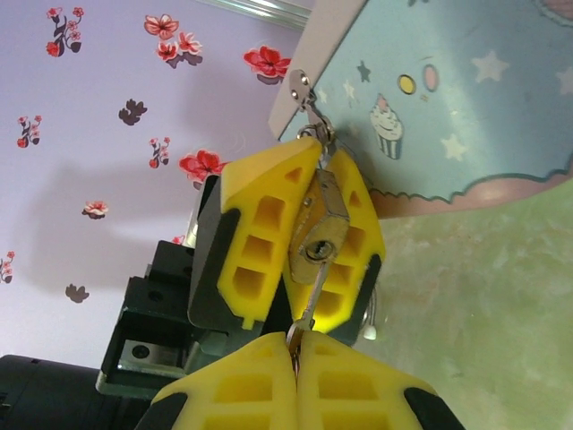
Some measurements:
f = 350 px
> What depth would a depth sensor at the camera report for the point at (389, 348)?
11.9 in.
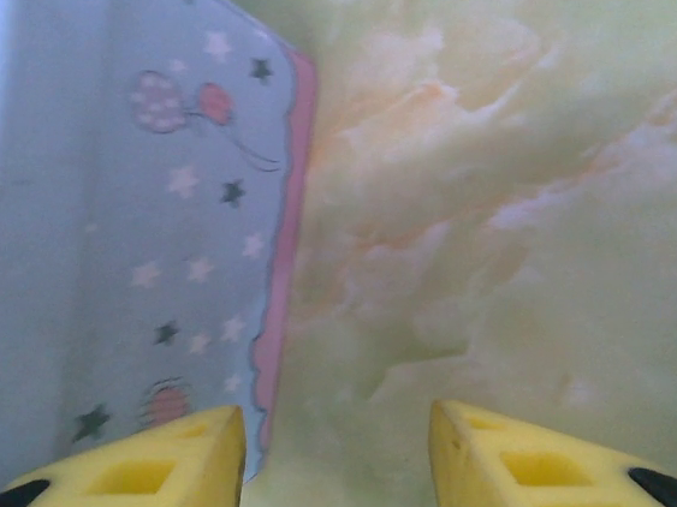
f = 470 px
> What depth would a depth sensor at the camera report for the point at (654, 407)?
3.3 in.
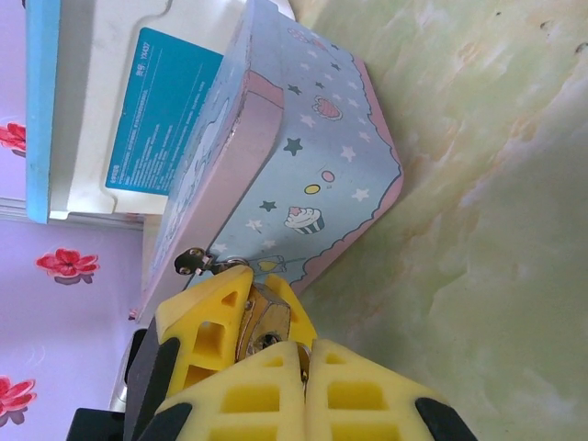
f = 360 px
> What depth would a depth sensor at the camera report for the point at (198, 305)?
4.6 in.
